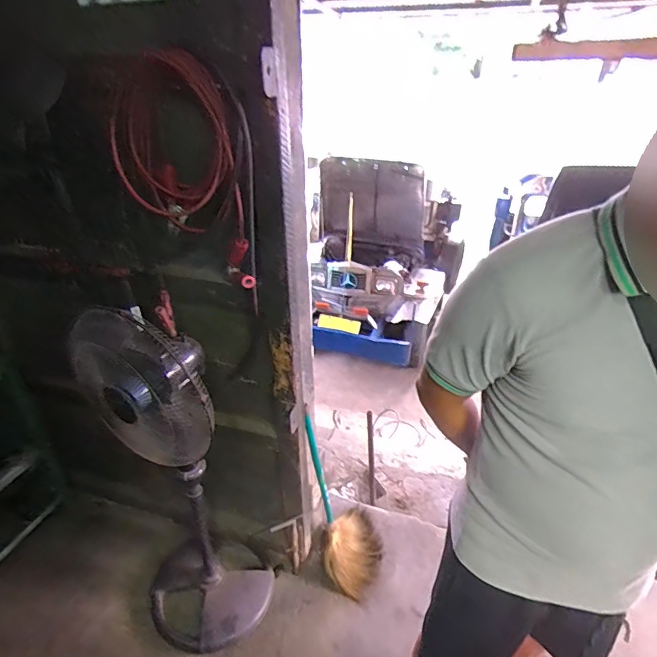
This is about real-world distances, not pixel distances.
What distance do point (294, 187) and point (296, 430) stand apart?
0.68 m

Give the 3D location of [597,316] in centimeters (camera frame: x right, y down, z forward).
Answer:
(31.4, -1.4, 51.7)

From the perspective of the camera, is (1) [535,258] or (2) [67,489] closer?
(1) [535,258]

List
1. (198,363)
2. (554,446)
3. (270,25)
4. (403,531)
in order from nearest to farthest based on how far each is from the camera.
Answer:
(554,446)
(270,25)
(198,363)
(403,531)

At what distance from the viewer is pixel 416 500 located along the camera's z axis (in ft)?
7.37

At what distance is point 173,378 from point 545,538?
2.592 feet

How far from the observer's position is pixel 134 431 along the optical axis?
0.95 meters

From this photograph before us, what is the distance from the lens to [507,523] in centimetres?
72.0

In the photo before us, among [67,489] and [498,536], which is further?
[67,489]

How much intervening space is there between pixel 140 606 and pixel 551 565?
1.34 metres

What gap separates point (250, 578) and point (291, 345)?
926 mm

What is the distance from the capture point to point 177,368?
1004mm

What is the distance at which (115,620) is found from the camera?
1.43m

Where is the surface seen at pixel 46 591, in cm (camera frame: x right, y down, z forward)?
(-93.3, 86.9, 146.7)

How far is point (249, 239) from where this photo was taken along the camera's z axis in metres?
1.04

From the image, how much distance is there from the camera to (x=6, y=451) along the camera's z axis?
4.750 feet

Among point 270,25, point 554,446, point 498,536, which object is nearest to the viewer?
point 554,446

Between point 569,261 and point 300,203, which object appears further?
point 300,203

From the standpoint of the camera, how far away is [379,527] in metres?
1.78

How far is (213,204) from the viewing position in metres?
1.01

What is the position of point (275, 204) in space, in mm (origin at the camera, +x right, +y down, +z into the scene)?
(-120, -282, 1008)

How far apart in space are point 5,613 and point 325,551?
3.395 ft

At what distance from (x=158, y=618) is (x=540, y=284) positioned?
154.8 cm
